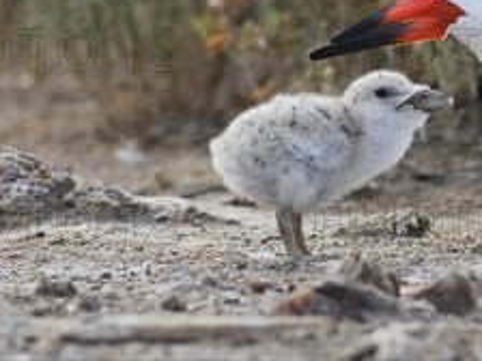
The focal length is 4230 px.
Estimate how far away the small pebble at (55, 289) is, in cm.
912.5
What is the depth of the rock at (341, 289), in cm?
848.4
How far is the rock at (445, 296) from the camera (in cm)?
865.6
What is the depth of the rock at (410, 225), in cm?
1135.9
